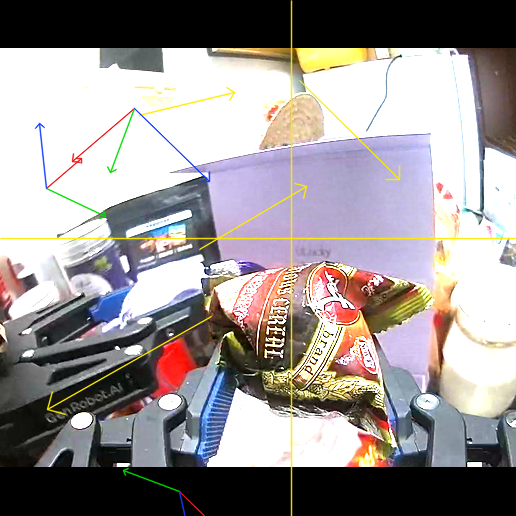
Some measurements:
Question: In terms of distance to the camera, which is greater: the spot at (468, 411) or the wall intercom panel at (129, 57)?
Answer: the wall intercom panel at (129, 57)

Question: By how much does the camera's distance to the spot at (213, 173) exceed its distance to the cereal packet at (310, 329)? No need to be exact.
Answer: 23 centimeters

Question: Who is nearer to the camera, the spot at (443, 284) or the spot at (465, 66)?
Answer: the spot at (443, 284)

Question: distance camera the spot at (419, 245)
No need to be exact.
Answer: 24 centimeters

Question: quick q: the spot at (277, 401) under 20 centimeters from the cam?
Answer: yes

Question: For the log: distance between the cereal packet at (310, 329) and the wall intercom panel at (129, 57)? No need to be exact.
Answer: 59 centimeters

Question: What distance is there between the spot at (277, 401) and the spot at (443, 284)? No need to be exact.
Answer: 24 centimeters

